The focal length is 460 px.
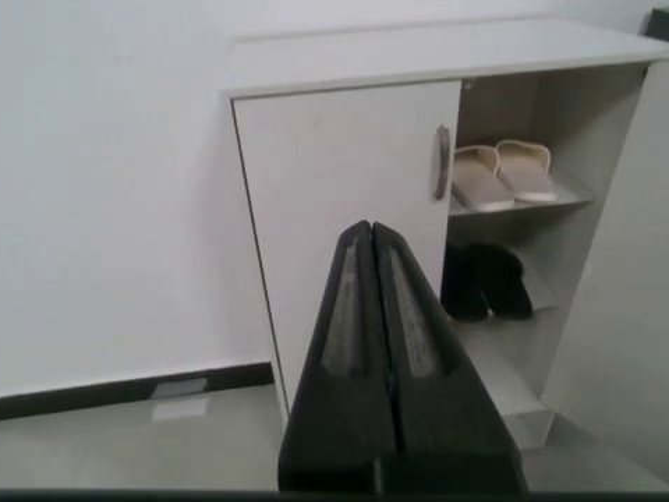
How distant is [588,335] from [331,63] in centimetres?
52.2

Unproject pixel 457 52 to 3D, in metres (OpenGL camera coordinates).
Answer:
(0.135, 0.217, -0.498)

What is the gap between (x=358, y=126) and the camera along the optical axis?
0.46 metres

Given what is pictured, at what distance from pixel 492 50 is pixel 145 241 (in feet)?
1.96

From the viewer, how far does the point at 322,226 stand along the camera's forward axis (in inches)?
20.60

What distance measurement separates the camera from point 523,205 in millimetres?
594

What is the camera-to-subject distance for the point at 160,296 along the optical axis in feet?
2.74

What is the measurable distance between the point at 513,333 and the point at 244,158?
64.4 cm

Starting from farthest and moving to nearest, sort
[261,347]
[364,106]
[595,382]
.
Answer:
[261,347] > [595,382] > [364,106]

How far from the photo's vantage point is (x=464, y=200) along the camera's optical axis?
0.60m

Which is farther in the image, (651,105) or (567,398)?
(567,398)

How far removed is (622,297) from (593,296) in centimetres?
3.9

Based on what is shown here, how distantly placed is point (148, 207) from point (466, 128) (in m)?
0.53

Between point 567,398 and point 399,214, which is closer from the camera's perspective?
point 399,214

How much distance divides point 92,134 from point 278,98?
1.219ft

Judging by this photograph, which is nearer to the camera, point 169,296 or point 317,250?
point 317,250

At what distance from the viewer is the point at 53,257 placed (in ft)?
2.50

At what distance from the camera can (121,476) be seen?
837mm

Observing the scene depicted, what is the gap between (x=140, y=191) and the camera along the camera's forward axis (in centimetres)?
71.9

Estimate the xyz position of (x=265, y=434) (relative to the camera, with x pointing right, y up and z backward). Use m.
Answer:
(-0.136, -0.362, -0.892)

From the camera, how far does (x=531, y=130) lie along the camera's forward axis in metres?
0.74

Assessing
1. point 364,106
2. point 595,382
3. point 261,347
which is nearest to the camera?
point 364,106

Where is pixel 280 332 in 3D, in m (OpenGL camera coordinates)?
(-0.071, -0.108, -0.604)
